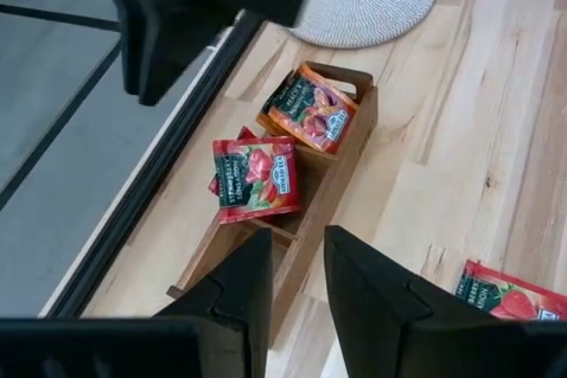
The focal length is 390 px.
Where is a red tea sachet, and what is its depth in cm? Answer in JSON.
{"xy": [254, 159], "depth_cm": 31.6}
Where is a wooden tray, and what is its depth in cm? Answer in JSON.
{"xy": [325, 170], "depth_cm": 33.6}
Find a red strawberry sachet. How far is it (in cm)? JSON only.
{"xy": [515, 300], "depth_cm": 27.7}
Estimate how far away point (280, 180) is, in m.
0.323
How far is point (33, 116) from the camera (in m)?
1.938
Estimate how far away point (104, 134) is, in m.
1.733
